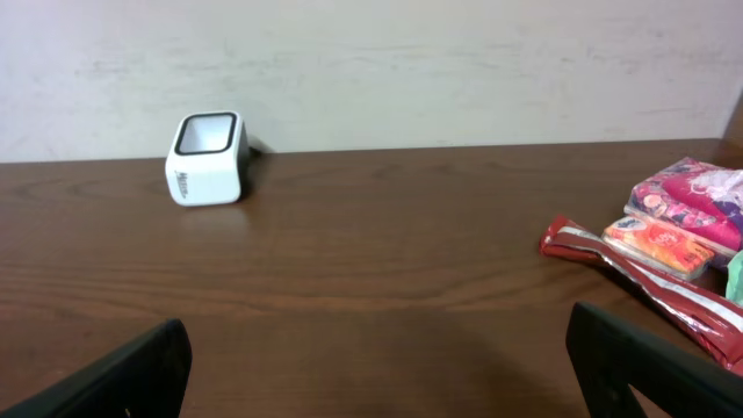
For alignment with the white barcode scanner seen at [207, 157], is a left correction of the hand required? yes
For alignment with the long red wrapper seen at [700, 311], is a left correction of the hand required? no
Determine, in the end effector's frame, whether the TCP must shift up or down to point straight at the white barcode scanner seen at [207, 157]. The gripper should go down.
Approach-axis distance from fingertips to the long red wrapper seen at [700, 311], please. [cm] 14.9 cm in the pointing direction.
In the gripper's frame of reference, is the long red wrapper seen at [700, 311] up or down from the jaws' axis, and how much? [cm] Move the gripper 11.4 cm down.
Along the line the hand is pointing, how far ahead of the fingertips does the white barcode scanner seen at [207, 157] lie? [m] Approx. 0.369 m.
